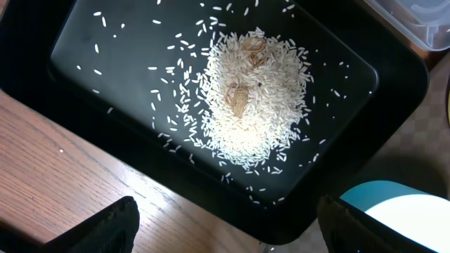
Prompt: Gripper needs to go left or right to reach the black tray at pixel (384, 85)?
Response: right

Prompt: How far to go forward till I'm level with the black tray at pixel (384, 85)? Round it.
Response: 12 centimeters

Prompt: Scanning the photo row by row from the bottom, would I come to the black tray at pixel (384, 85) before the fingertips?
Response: no

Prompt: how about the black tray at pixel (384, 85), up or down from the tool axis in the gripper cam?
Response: up

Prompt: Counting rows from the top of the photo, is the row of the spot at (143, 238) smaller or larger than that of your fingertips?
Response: larger

